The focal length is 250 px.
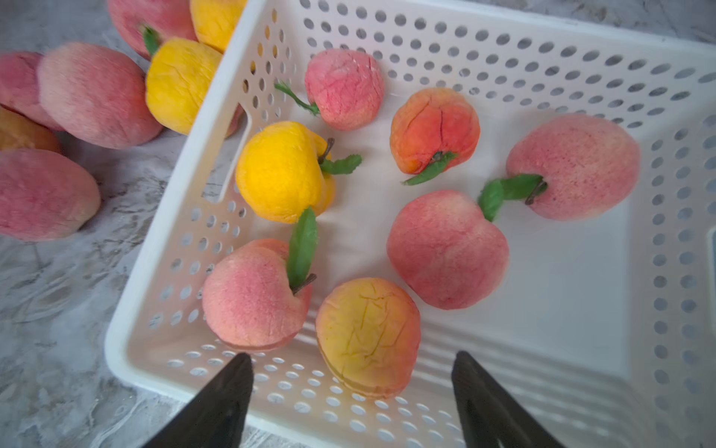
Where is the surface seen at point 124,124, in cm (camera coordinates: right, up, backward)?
(-18.2, 7.3, -20.0)

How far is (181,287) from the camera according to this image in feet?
0.507

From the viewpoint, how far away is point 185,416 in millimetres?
65

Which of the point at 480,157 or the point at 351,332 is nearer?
the point at 351,332

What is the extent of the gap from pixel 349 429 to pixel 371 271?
0.103 metres

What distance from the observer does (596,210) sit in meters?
0.171

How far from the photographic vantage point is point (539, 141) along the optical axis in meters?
0.178

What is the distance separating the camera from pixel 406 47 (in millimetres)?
189

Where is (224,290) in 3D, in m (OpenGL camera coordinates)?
(-0.074, -0.036, -0.144)

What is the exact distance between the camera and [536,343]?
0.194 meters

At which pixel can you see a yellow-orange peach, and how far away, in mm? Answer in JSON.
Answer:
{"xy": [368, 337], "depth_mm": 141}

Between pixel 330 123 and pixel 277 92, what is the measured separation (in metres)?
0.054

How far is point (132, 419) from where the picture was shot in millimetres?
192

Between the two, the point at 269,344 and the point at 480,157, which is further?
the point at 480,157

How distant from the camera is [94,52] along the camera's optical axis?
0.609 feet

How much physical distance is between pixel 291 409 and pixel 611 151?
0.763 feet

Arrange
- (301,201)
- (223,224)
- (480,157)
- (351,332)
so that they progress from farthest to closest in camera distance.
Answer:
(480,157) > (223,224) > (301,201) > (351,332)

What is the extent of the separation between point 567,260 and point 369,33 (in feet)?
0.751
